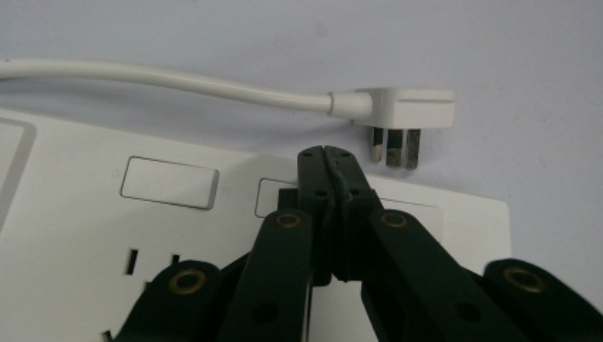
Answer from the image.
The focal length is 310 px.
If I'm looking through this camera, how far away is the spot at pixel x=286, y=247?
approx. 0.064 m
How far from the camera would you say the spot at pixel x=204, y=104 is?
approx. 0.138 m
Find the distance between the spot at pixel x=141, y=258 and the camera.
approx. 0.097 m
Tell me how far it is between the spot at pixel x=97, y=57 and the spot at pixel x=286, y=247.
approx. 0.127 m
